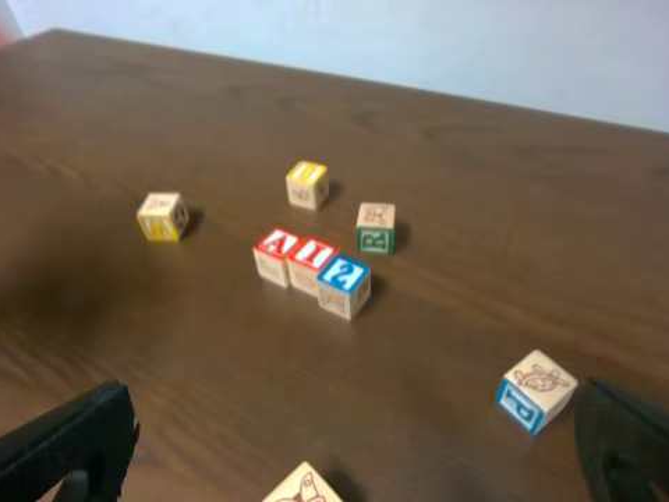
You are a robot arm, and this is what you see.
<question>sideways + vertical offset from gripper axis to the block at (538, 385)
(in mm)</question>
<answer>Right: 108 mm, down: 105 mm</answer>
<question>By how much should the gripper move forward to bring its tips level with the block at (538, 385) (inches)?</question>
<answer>Approximately 5.1 in</answer>
